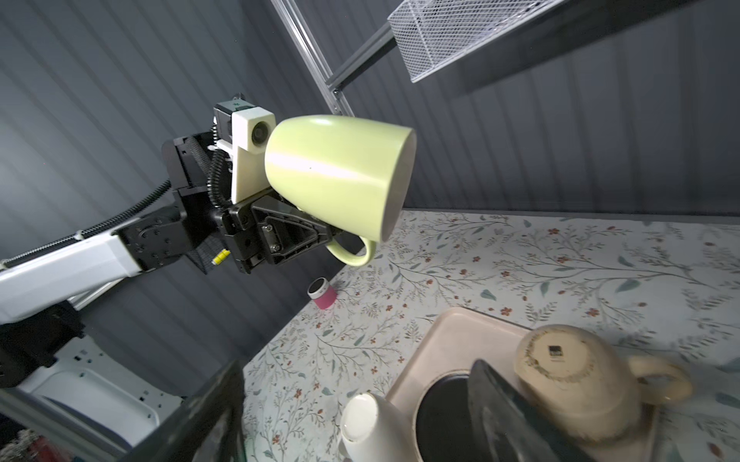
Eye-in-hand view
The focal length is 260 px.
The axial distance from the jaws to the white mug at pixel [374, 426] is 10 cm.
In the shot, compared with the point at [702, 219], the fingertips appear lower.
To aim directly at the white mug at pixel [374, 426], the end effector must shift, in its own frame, down.
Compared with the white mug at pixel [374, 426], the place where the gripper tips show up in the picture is higher.
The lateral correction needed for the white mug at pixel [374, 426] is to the right.
